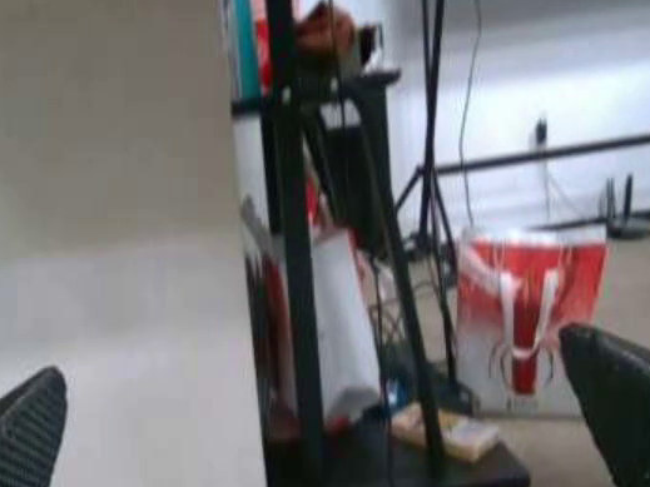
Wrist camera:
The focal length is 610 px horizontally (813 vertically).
From the lens, the spot at (499, 154) is about 318.1 cm away.
The estimated depth of the spot at (433, 480) from the camera is 102.7 cm.
Of the spot at (104, 179) and the spot at (472, 87), the camera is closer to the spot at (104, 179).
